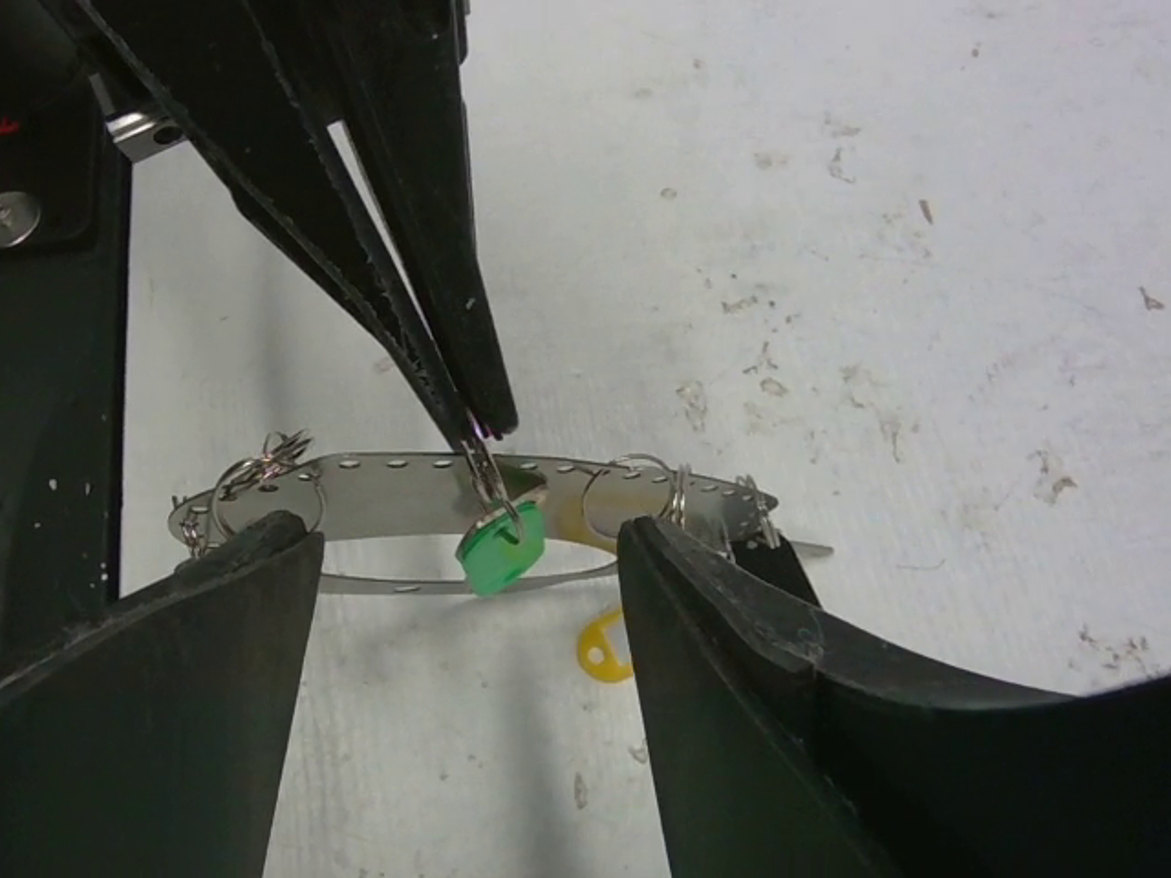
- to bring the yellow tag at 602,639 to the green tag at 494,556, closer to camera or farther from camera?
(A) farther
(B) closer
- (B) closer
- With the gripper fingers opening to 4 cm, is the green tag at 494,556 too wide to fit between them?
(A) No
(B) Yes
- (A) No
